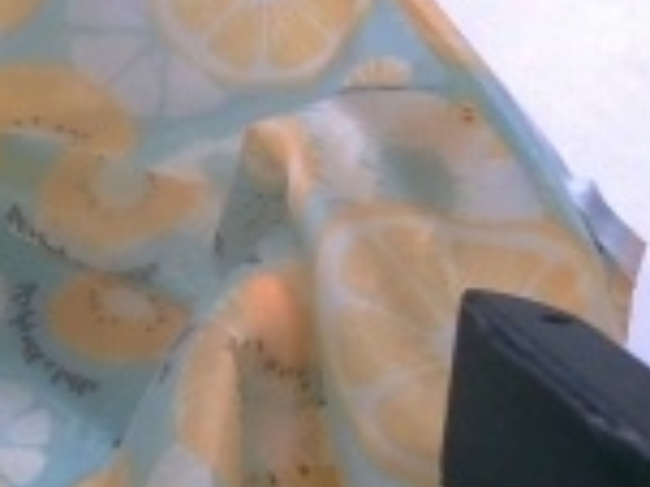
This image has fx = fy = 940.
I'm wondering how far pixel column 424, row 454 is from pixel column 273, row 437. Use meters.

That's roughly 0.030 m.

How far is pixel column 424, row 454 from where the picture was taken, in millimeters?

It's roughly 123 mm from the lens.

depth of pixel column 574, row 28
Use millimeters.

Pixel column 574, row 28 sits about 400 mm away.

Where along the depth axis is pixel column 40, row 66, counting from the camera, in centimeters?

Roughly 19.2 cm.

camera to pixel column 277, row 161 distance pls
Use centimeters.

16.6 cm, roughly.

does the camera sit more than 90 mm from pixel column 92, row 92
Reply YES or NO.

YES

